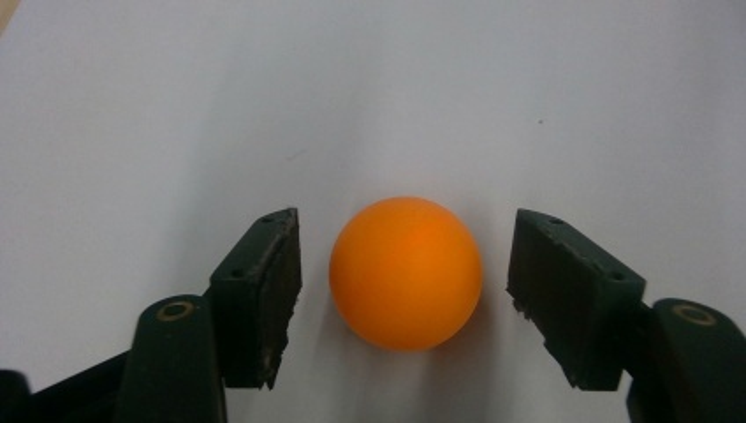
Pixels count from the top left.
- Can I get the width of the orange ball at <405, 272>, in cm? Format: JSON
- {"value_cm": 4.0}
